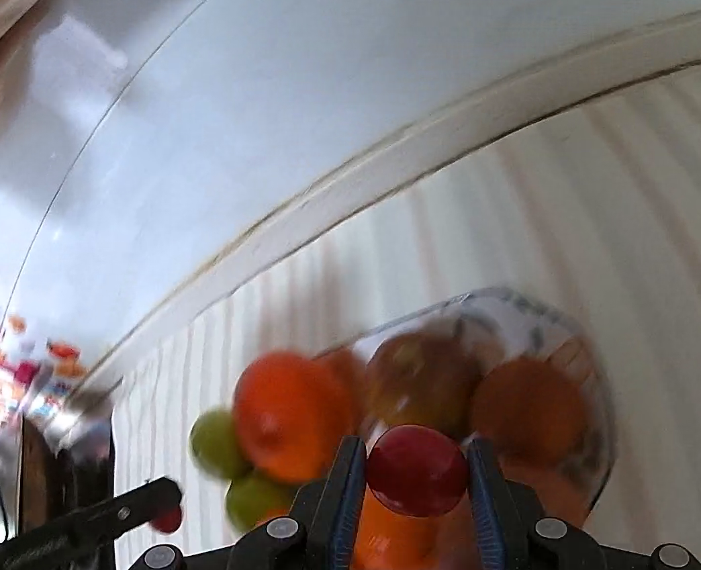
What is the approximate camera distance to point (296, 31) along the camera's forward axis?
0.819 ft

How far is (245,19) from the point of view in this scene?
0.237 meters

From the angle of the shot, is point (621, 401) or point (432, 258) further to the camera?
point (432, 258)

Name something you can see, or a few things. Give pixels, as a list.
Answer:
- glass plate [555,317]

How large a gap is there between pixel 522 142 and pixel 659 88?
0.133m

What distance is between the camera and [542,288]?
0.238m

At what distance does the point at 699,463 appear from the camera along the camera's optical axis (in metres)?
0.136

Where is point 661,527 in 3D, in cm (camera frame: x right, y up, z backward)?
(14.9, -11.5, -13.4)

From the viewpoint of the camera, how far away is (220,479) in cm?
25.7

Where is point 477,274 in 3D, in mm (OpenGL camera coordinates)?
(85, 8, -272)

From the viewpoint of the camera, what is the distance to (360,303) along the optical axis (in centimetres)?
32.8

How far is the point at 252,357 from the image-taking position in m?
0.386

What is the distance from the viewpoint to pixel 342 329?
1.074 ft

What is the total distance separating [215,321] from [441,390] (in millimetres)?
335

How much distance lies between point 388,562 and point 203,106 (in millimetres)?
326

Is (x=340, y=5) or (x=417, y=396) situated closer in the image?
(x=417, y=396)

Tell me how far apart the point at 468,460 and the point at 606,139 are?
268mm

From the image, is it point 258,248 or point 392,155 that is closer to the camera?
point 392,155
